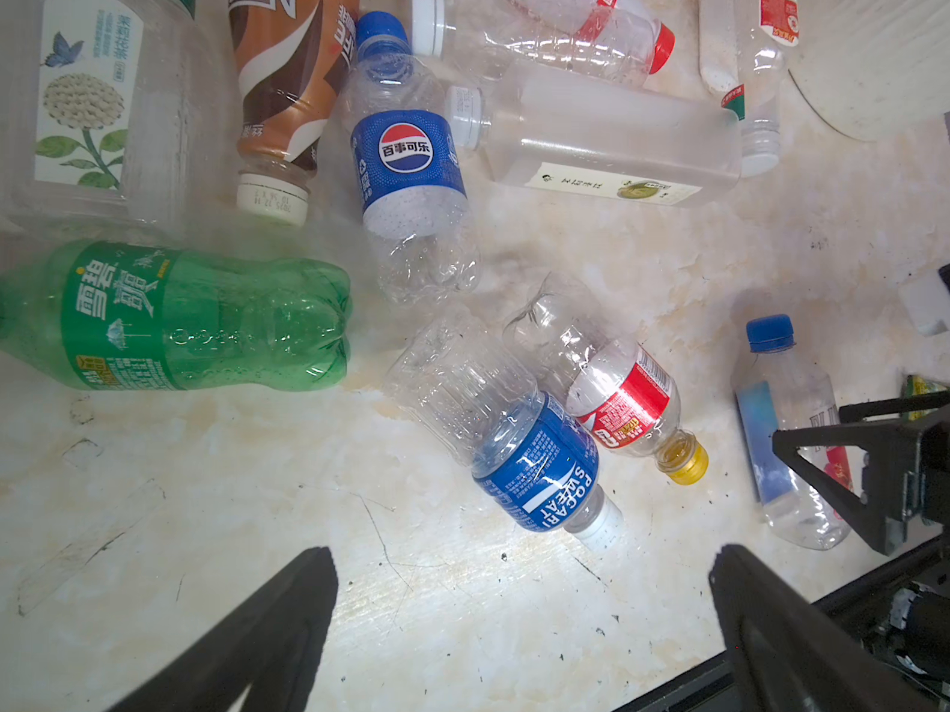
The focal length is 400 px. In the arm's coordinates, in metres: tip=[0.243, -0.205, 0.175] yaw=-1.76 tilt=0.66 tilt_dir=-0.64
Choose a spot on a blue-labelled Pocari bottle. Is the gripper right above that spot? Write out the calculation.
Blue-labelled Pocari bottle: pixel (530, 461)
Where the gripper would land: (429, 465)
Gap right in the image ≈ 0.043 m
Gap up in the image ≈ 0.007 m
Image right, in the arm's axes = (cos(yaw), sin(yaw)) = (cos(-1.76), sin(-1.76)) = (-0.188, -0.982)
Image up, in the arm's axes = (-sin(yaw), cos(yaw)) = (0.982, -0.188)
Move = gap right × image right + gap up × image up = 0.043 × (-0.188, -0.982) + 0.007 × (0.982, -0.188) = (-0.001, -0.044) m
Target = tip + move = (0.243, -0.205) + (-0.001, -0.044) = (0.242, -0.249) m
Distance to move = √((-0.001)² + (-0.044)²) = 0.044 m
Lined up (within 0.02 m)? 0.044 ≥ 0.02, so no
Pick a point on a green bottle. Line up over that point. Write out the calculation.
Green bottle: pixel (187, 319)
Where the gripper would land: (429, 465)
Gap right in the image ≈ -0.108 m
Gap up in the image ≈ 0.069 m
Image right, in the arm's axes = (cos(yaw), sin(yaw)) = (cos(-1.76), sin(-1.76)) = (-0.188, -0.982)
Image up, in the arm's axes = (-sin(yaw), cos(yaw)) = (0.982, -0.188)
Move = gap right × image right + gap up × image up = -0.108 × (-0.188, -0.982) + 0.069 × (0.982, -0.188) = (0.088, 0.093) m
Target = tip + move = (0.243, -0.205) + (0.088, 0.093) = (0.331, -0.112) m
Distance to move = √(0.088² + 0.093²) = 0.128 m
Already lined up (within 0.02 m)? 0.128 ≥ 0.02, so no
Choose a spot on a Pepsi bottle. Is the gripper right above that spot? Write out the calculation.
Pepsi bottle: pixel (407, 155)
Where the gripper would land: (429, 465)
Gap right in the image ≈ -0.022 m
Gap up in the image ≈ 0.153 m
Image right, in the arm's axes = (cos(yaw), sin(yaw)) = (cos(-1.76), sin(-1.76)) = (-0.188, -0.982)
Image up, in the arm's axes = (-sin(yaw), cos(yaw)) = (0.982, -0.188)
Move = gap right × image right + gap up × image up = -0.022 × (-0.188, -0.982) + 0.153 × (0.982, -0.188) = (0.154, -0.007) m
Target = tip + move = (0.243, -0.205) + (0.154, -0.007) = (0.397, -0.212) m
Distance to move = √(0.154² + (-0.007)²) = 0.154 m
Lined up (within 0.02 m)? 0.154 ≥ 0.02, so no
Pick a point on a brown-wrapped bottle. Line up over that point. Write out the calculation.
Brown-wrapped bottle: pixel (286, 81)
Where the gripper would land: (429, 465)
Gap right in the image ≈ -0.080 m
Gap up in the image ≈ 0.185 m
Image right, in the arm's axes = (cos(yaw), sin(yaw)) = (cos(-1.76), sin(-1.76)) = (-0.188, -0.982)
Image up, in the arm's axes = (-sin(yaw), cos(yaw)) = (0.982, -0.188)
Move = gap right × image right + gap up × image up = -0.080 × (-0.188, -0.982) + 0.185 × (0.982, -0.188) = (0.197, 0.044) m
Target = tip + move = (0.243, -0.205) + (0.197, 0.044) = (0.440, -0.161) m
Distance to move = √(0.197² + 0.044²) = 0.202 m
Already lined up (within 0.02 m)? 0.202 ≥ 0.02, so no
